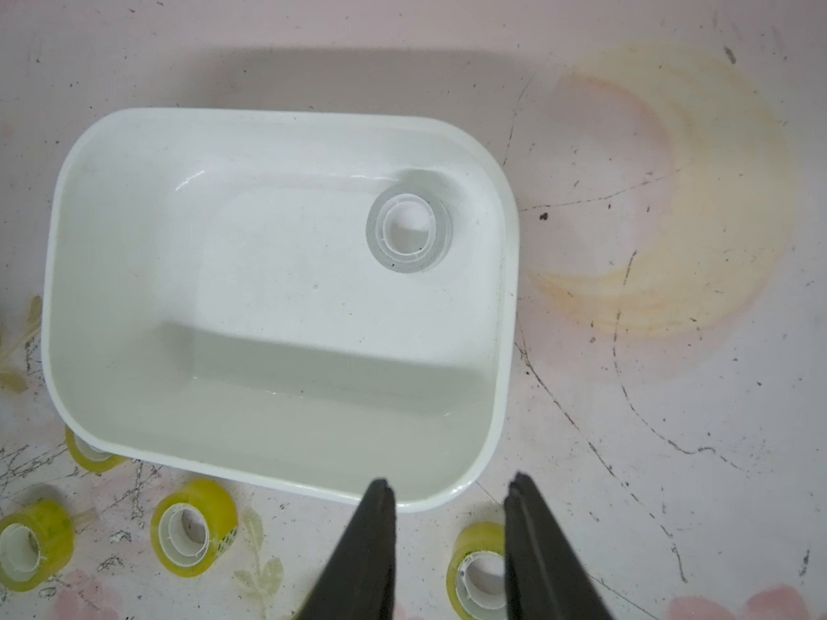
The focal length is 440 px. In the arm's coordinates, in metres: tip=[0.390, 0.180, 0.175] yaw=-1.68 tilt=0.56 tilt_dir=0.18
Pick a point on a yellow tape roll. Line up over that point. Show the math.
Yellow tape roll: at (197, 516)
Spot straight below the gripper: (486, 394)
Gap right in the image ≈ -0.195 m
Gap up in the image ≈ -0.101 m
Image right, in the arm's axes = (cos(yaw), sin(yaw)) = (cos(-1.68), sin(-1.68)) = (-0.109, -0.994)
Image up, in the arm's axes = (-sin(yaw), cos(yaw)) = (0.994, -0.109)
Move = gap right × image right + gap up × image up = -0.195 × (-0.109, -0.994) + (-0.101) × (0.994, -0.109) = (-0.079, 0.205) m
New position = tip + move = (0.390, 0.180) + (-0.079, 0.205) = (0.311, 0.385) m
Length of the move = √((-0.079)² + 0.205²) = 0.220 m
Lined up before the move (within 0.02 m)? 0.220 ≥ 0.02, so no
